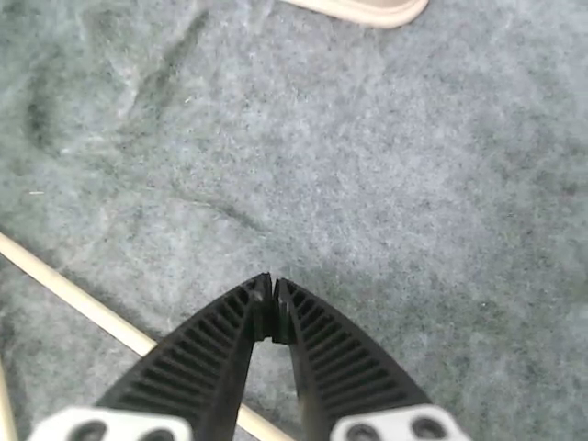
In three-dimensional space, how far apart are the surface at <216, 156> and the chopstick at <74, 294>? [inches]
About 2.7 in.
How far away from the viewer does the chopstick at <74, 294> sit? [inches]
About 5.5 in.
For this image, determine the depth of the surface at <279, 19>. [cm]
About 16.2 cm.
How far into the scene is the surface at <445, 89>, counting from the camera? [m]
About 0.156 m.
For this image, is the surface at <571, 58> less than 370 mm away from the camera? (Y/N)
Y.
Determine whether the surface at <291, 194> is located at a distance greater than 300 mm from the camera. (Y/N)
N.
